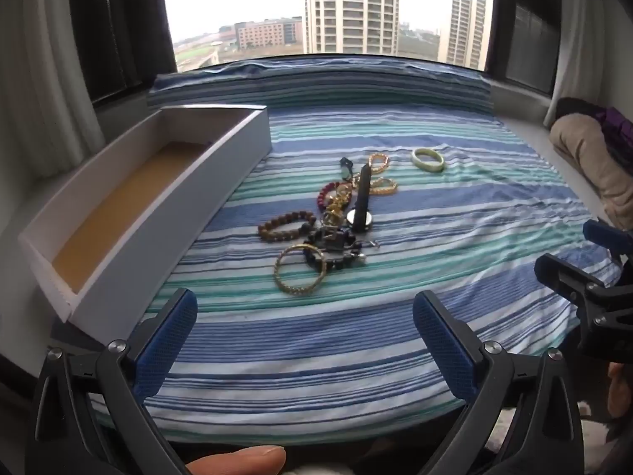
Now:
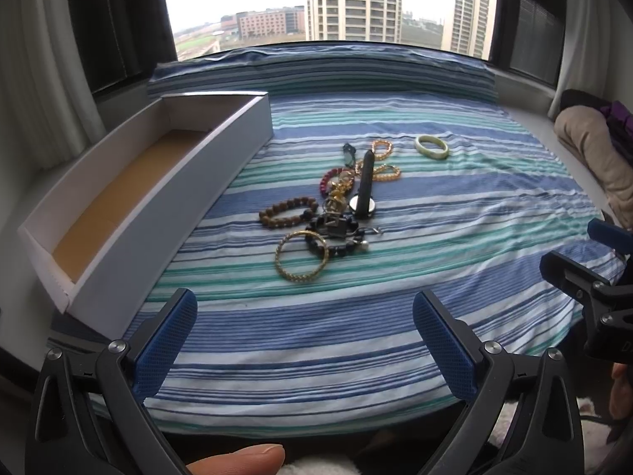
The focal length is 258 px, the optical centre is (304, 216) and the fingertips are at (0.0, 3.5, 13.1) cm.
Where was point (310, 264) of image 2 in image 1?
[308, 277]
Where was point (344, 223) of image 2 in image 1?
[342, 236]
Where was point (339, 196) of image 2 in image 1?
[336, 210]
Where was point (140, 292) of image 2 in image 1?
[140, 303]
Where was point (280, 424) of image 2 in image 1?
[280, 433]
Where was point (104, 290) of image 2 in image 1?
[105, 301]
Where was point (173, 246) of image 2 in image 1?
[174, 258]
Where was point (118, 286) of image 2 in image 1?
[119, 297]
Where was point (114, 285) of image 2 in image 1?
[115, 296]
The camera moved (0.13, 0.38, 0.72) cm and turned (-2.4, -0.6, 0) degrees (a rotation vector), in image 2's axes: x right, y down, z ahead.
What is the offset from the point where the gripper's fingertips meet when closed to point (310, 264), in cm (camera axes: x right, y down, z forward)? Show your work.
In image 1: (308, 277)
Lens distortion: small
Without the rotation = (308, 277) rotated by (2.4, 0.6, 0) degrees = (311, 266)
Shift in y = 266 - 264 = 2 px, too small to triangulate
Depth by eye ~ 31.0 cm
Right of the camera = (x - centre x) * depth / focal length = (310 - 304) * 31.0 / 258 = 0.7 cm
Down from the camera = (y - centre y) * depth / focal length = (264 - 216) * 31.0 / 258 = 5.8 cm
Offset = (right, down, depth) - fingertips = (0.7, 5.8, 31.0) - (0.0, 3.5, 13.1) = (0.7, 2.3, 17.9) cm
If I closed now, would that point be between the fingertips? no
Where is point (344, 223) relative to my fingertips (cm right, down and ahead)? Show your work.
In image 1: (342, 236)
Lens distortion: small
Without the rotation = (342, 236) rotated by (2.4, 0.6, 0) degrees = (345, 225)
Shift in y = 225 - 223 = 2 px, too small to triangulate
Depth by eye ~ 33.5 cm
Right of the camera = (x - centre x) * depth / focal length = (344 - 304) * 33.5 / 258 = 5.2 cm
Down from the camera = (y - centre y) * depth / focal length = (223 - 216) * 33.5 / 258 = 0.9 cm
Offset = (right, down, depth) - fingertips = (5.2, 0.9, 33.5) - (0.0, 3.5, 13.1) = (5.2, -2.6, 20.4) cm
If I closed now, would that point be between the fingertips? no
